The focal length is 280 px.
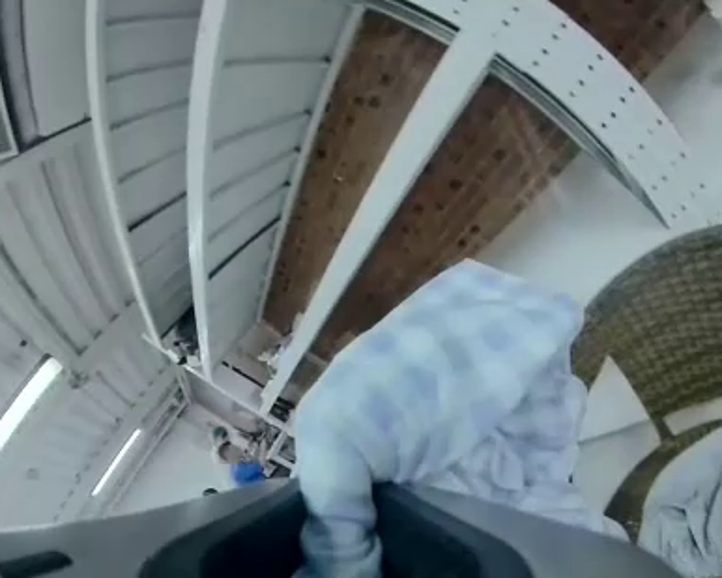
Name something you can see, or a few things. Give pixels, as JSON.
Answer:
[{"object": "cloth", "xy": [434, 388]}]

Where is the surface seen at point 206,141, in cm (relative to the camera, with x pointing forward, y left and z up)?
(54.0, 32.9, 34.0)

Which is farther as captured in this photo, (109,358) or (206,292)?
(109,358)

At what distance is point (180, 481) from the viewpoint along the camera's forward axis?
3.610 meters

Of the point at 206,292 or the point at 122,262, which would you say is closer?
the point at 206,292

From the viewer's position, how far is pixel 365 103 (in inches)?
38.66

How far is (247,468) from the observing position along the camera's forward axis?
7.389 ft

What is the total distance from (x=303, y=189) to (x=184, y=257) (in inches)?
31.50

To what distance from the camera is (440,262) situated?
128.4 cm

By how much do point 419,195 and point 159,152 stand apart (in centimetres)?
104.1

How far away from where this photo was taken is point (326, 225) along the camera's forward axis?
1.388m

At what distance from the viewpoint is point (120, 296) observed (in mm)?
2273

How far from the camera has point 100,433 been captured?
2.627 m

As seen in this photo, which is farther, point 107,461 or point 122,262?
point 107,461

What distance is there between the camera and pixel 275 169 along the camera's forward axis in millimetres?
1028

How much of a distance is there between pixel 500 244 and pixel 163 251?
1518 mm

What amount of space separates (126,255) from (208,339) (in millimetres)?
541

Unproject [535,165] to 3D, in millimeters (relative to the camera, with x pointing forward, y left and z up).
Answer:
(896, -619, 458)
